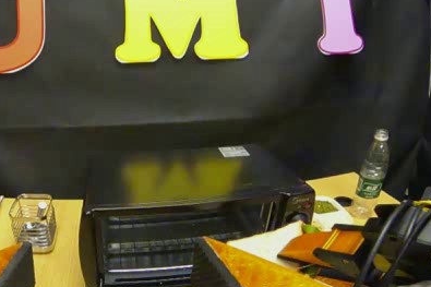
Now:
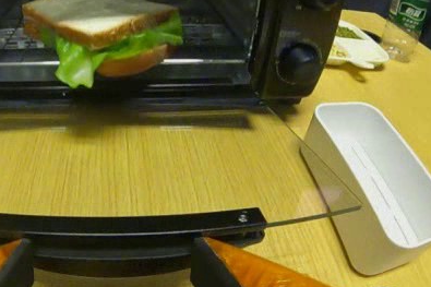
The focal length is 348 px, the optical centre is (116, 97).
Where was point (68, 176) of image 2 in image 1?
out of view
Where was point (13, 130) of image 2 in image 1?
out of view
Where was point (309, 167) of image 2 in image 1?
out of view
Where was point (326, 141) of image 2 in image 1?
out of view
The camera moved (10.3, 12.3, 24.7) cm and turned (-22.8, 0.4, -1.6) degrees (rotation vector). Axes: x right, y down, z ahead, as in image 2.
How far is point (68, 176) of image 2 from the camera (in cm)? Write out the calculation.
Match in image 1: out of view, so can't triangulate
Depth ~ 24.3 cm
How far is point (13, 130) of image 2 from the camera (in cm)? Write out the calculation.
Match in image 1: out of view, so can't triangulate
Depth ~ 28.7 cm
